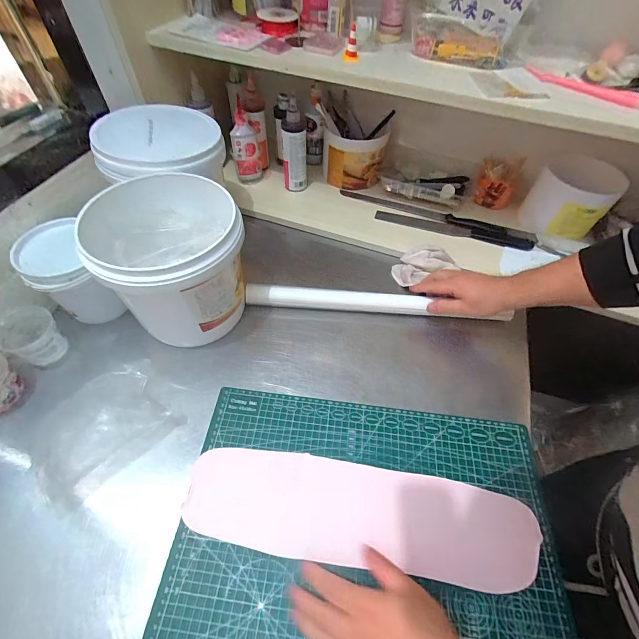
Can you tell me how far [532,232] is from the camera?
706 millimetres

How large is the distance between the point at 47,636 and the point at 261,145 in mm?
849

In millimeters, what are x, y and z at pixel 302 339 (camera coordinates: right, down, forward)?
(-29, 34, 558)

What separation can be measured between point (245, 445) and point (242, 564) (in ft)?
0.430

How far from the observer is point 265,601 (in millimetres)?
359

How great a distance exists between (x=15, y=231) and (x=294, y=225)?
1.499 ft

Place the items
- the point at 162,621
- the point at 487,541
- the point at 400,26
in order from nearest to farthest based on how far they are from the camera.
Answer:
the point at 162,621
the point at 487,541
the point at 400,26

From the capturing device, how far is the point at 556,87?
48.5 centimetres

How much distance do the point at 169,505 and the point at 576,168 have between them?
91.5 centimetres

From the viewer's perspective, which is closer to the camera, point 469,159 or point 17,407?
point 17,407

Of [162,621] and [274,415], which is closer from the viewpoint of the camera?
[162,621]

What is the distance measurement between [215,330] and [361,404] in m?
0.252

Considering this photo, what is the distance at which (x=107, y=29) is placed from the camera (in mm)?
513

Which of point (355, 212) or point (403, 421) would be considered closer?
point (403, 421)

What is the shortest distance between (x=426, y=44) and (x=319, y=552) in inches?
30.75

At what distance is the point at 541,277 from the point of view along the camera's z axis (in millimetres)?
458

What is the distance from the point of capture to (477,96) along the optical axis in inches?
19.22

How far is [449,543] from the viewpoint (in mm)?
388

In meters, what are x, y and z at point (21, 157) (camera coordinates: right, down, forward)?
(-0.420, -0.229, 0.470)

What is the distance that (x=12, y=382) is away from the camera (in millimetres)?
460

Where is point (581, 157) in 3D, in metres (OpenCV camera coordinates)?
(0.536, -0.330, 0.681)

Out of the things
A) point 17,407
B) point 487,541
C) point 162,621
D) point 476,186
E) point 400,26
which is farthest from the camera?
point 476,186

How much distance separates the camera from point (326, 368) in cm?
52.7
